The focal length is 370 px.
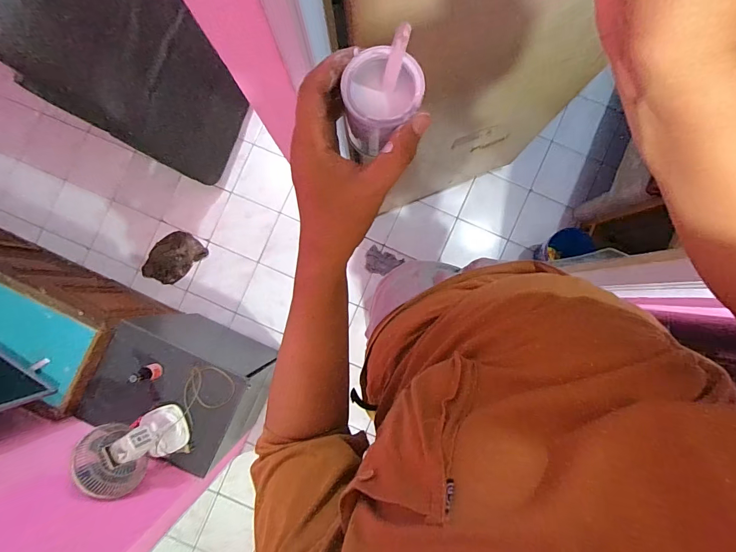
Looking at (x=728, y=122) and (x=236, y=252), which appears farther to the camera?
(x=236, y=252)

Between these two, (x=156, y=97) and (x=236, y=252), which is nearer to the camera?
(x=156, y=97)

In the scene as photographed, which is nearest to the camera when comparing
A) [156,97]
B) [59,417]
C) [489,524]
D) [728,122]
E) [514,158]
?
[728,122]

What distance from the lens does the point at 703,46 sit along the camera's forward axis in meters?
0.14

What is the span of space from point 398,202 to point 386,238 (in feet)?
0.70

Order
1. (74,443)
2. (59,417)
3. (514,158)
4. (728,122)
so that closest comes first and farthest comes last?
(728,122), (74,443), (59,417), (514,158)

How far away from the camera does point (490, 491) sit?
0.22 m

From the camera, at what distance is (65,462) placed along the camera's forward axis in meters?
1.35

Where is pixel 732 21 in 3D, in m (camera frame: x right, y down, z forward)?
(0.139, -0.097, 0.139)

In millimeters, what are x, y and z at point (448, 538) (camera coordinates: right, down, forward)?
(45, 145, 202)

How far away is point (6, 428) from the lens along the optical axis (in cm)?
134.5

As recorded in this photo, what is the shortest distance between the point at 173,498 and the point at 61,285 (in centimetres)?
98.4

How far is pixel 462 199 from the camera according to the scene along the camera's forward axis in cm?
206.0

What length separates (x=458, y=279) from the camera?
51.7 cm

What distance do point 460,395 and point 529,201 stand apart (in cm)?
200.9

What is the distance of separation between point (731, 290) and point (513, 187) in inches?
76.34

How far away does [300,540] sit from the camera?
0.28 metres

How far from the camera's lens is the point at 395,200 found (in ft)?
6.78

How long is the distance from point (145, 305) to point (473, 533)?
2033 mm

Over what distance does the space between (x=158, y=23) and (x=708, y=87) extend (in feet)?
6.67

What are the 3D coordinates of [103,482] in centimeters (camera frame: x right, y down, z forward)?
(-94.9, 74.2, 131.3)

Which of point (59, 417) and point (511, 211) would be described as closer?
point (59, 417)

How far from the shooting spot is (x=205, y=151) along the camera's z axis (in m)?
2.00
